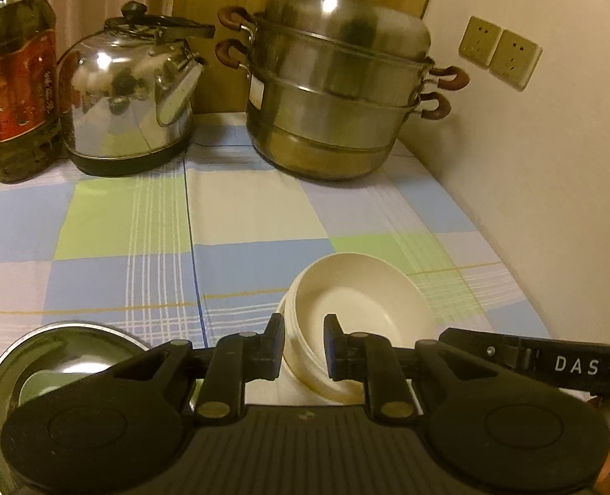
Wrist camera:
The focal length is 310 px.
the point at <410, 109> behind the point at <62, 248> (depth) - 126 mm
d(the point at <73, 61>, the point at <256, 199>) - 345 mm
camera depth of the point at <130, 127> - 356 mm
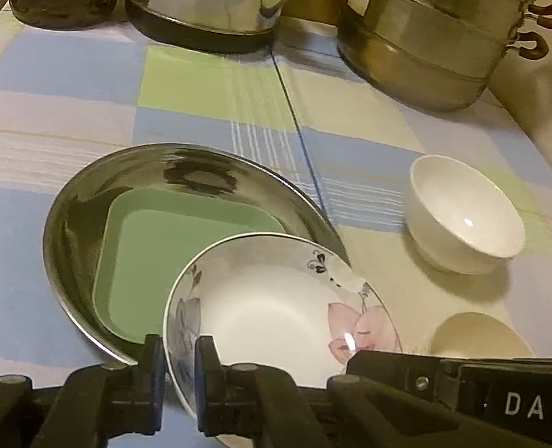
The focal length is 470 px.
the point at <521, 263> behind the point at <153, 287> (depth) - 157 mm
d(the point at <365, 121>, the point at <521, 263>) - 251 mm
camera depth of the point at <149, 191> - 353 mm
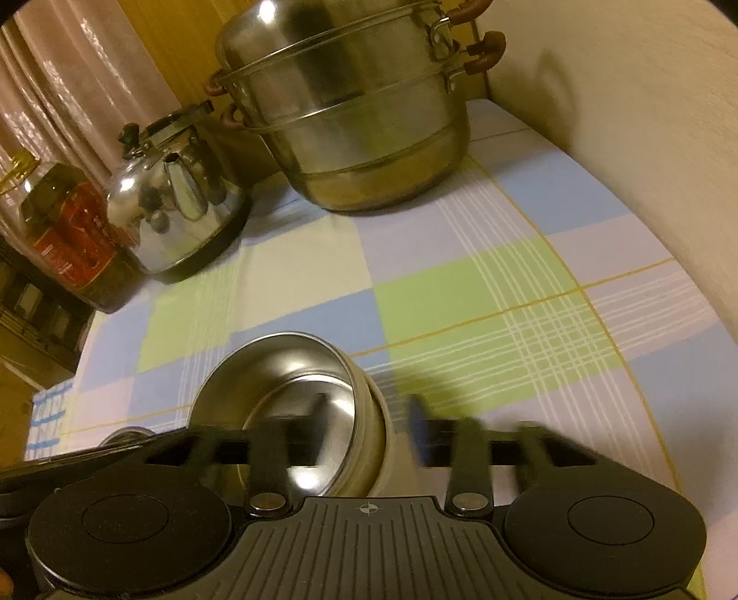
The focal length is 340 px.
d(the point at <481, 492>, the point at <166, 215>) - 489 mm
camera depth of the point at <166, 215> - 404 mm
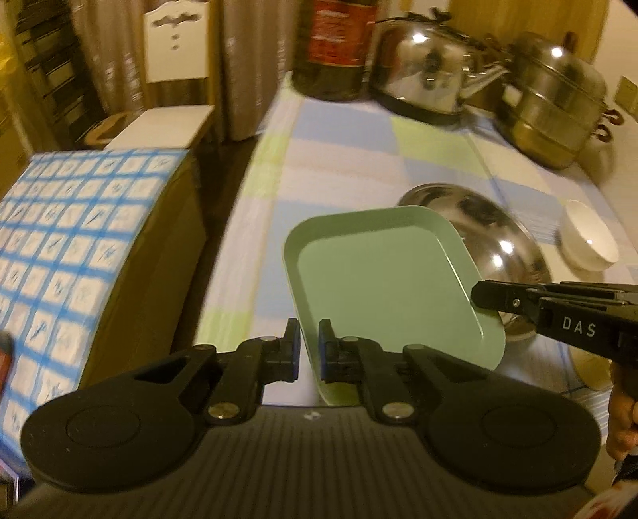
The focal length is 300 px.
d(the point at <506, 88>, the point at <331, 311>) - 656 mm
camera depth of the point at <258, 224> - 311 mm
